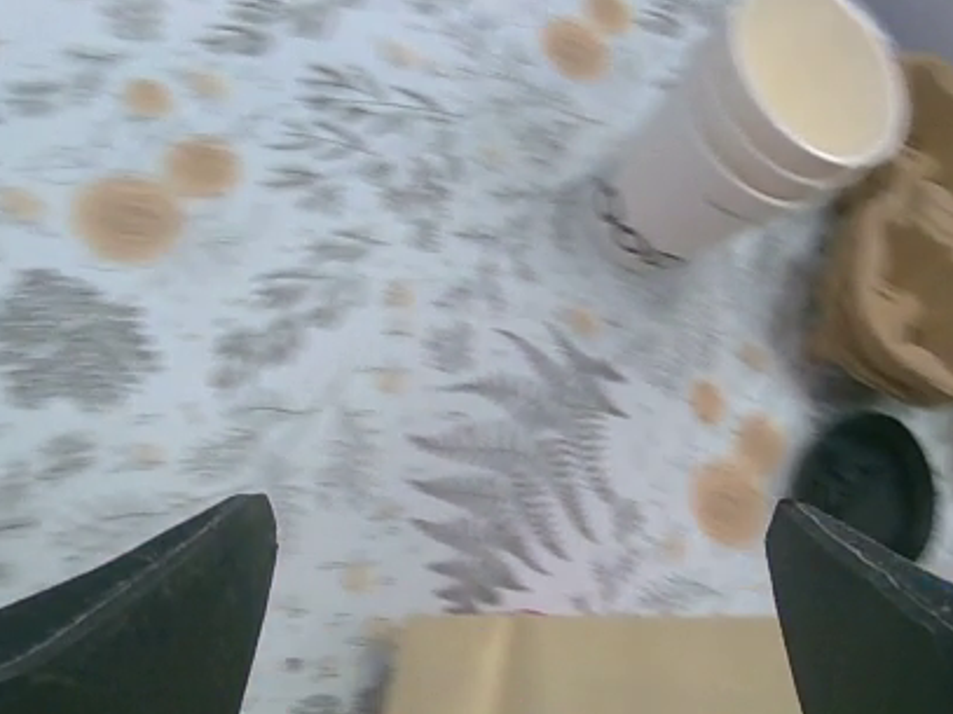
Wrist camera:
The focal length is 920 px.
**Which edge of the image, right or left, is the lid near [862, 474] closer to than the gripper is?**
right

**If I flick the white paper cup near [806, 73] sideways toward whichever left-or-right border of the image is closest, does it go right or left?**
right

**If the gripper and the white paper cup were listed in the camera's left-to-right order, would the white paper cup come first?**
no

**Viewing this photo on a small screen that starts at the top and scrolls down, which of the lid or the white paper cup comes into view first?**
the white paper cup

